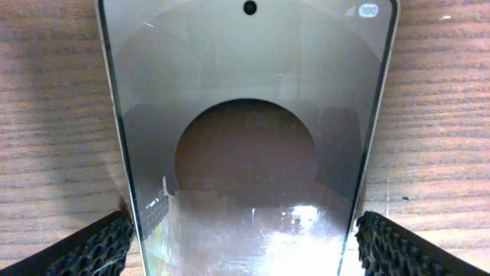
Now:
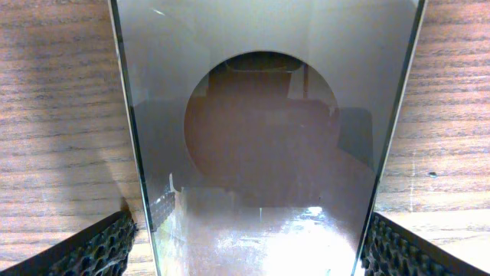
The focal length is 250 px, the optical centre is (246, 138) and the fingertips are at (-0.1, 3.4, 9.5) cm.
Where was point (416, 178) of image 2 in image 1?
[390, 202]
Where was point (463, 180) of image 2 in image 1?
[433, 203]
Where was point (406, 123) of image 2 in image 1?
[379, 155]
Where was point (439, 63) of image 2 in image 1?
[407, 102]
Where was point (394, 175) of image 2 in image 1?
[371, 201]
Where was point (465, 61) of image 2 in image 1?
[429, 101]
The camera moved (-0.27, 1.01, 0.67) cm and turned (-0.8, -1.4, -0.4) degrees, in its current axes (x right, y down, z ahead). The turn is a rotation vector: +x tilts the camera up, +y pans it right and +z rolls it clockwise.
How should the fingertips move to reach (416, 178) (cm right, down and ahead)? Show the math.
In image 1: (390, 202)
Lens distortion: small
With the camera's turn undone = (390, 202) rotated by (0.8, 1.4, 0.4) degrees = (397, 200)
Disparity in y = 200 - 178 = 22 px
Pixels from centre = 200 - 138 = 62 px
Depth = (focal length * move down - pixels from centre * move ahead) / disparity = (250 * 1.01 - 62 * 0.67) / 22 = (252.5 - 41.54) / 22 = 210.96 / 22 = 9.6 cm
Right of the camera = (x - centre x) * depth / focal length = (416 - 246) * 9.6 / 250 = 6.5 cm
Down from the camera = (y - centre y) * depth / focal length = (178 - 138) * 9.6 / 250 = 1.5 cm
Offset = (right, down, depth) - fingertips = (6.5, 1.5, 9.6) - (-0.1, 3.4, 9.5) = (6.6, -1.9, 0.1) cm
If I closed now, would that point be between the fingertips? no
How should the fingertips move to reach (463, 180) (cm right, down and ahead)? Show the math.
In image 1: (433, 203)
Lens distortion: small
With the camera's turn undone = (433, 203) rotated by (0.8, 1.4, 0.4) degrees = (442, 202)
Disparity in y = 202 - 180 = 22 px
Pixels from centre = 202 - 138 = 64 px
Depth = (focal length * move down - pixels from centre * move ahead) / disparity = (250 * 1.01 - 64 * 0.67) / 22 = (252.5 - 42.88) / 22 = 209.62 / 22 = 9.5 cm
Right of the camera ~ 8.4 cm
Down from the camera ~ 1.6 cm
Offset = (right, down, depth) - fingertips = (8.4, 1.6, 9.5) - (-0.1, 3.4, 9.5) = (8.5, -1.8, 0.0) cm
If I closed now, would that point be between the fingertips? no
